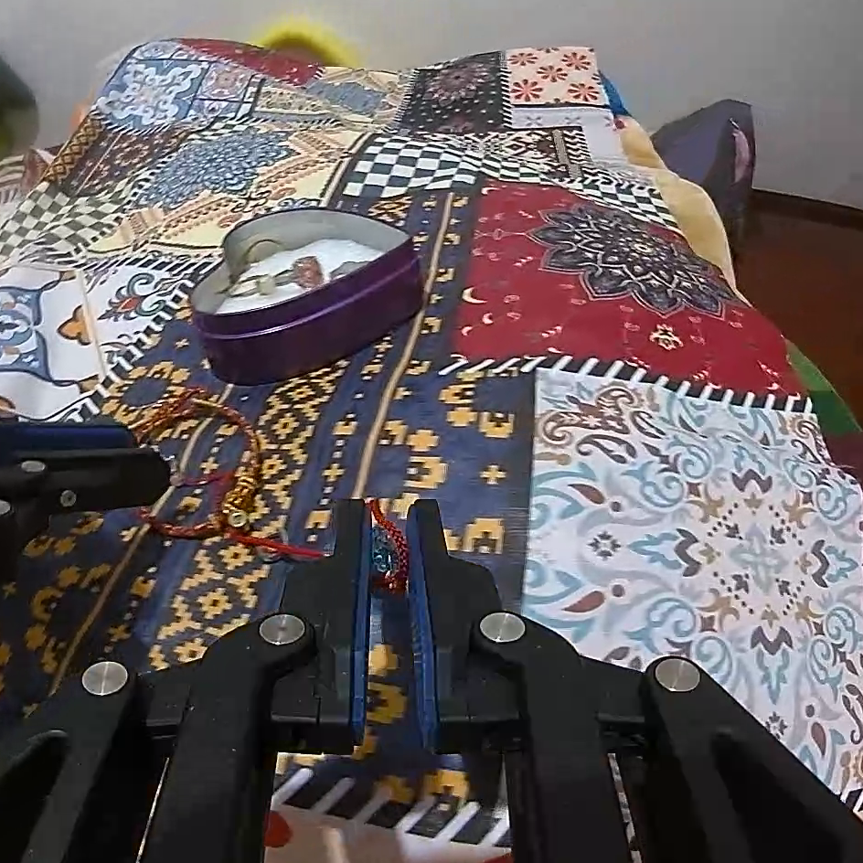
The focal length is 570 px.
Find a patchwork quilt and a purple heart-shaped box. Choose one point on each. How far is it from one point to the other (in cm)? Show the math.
Patchwork quilt: at (612, 432), depth ~ 17.0 cm
Purple heart-shaped box: at (276, 342), depth ~ 21.8 cm
Difference in the image plane ~ 11.9 cm
Depth difference = 21.8 - 17.0 = 4.8 cm
Total distance = sqrt(difference in the image plane**2 + depth difference**2) = sqrt(11.9**2 + 4.8**2) = 12.8 cm
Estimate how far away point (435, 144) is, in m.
0.409
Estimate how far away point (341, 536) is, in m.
0.104
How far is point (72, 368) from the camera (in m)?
0.258
